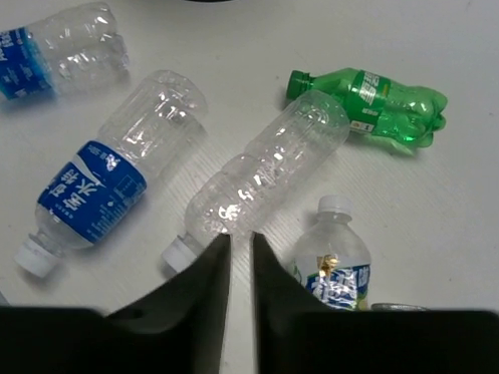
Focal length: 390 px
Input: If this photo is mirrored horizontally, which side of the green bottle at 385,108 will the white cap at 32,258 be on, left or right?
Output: Right.
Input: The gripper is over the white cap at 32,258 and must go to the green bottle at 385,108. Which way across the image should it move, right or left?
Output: Right.
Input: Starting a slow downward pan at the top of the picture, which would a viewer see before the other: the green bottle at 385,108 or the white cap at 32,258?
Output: The green bottle.
